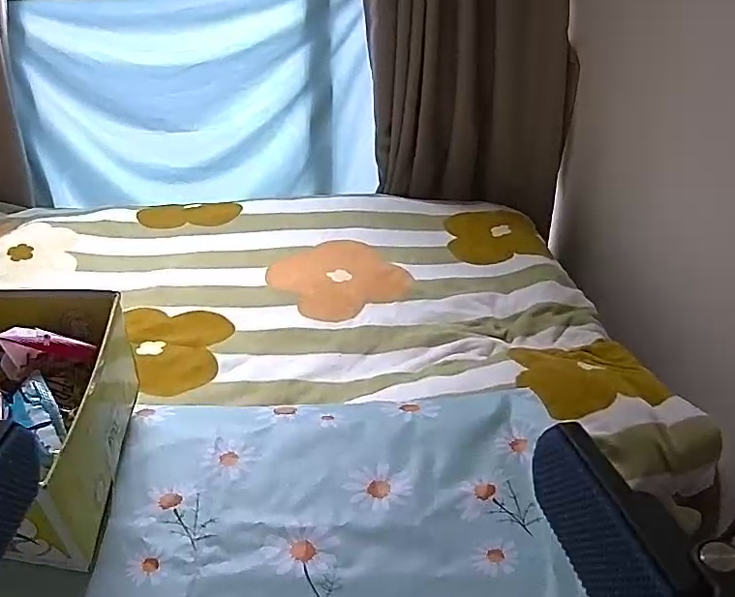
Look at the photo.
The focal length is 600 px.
**Say the depth of the spot at (308, 203). Give it in feet.**
Around 5ft

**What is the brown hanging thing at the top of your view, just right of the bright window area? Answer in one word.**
Curtain

**In terms of distance to the camera, which is greater: the cloth near (330, 568) or the spot at (405, 219)?**
The spot at (405, 219)

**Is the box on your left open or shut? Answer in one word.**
Open

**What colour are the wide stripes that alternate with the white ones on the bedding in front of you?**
The stripes alternating with white are olive green.

